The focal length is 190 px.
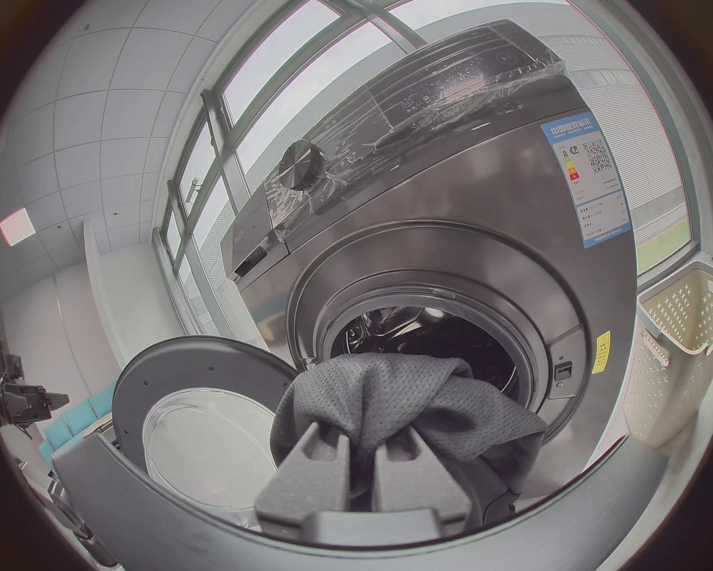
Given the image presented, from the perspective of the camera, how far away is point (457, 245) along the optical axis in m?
0.16

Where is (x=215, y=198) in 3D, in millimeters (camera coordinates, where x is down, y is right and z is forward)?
(-853, -1410, 1547)

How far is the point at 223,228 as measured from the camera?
1574 millimetres

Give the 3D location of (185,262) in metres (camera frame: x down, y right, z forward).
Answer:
(-0.331, -2.632, 2.320)

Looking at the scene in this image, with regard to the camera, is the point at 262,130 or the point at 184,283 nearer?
the point at 262,130

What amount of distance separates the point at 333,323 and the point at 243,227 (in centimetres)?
22.0

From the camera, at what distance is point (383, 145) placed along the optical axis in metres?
0.15

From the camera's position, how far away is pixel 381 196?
0.17 metres

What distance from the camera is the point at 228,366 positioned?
0.26m

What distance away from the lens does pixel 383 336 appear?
0.59 m

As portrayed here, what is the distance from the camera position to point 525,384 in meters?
0.16

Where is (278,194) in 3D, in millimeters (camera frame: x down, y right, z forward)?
(-118, -104, 230)

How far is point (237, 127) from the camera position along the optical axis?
113.1 centimetres

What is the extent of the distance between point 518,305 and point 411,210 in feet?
0.46

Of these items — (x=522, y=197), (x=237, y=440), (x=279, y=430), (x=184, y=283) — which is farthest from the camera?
(x=184, y=283)

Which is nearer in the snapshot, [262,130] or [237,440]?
[237,440]

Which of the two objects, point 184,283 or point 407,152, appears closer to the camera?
point 407,152

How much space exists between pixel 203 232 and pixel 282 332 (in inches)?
94.45

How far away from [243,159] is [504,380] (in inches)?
77.24

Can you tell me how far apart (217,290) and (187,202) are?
1.16 meters

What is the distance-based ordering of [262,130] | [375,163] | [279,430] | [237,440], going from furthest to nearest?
[262,130] > [237,440] > [375,163] > [279,430]

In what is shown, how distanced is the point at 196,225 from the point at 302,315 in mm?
2641

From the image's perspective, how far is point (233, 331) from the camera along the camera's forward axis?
6.875 feet
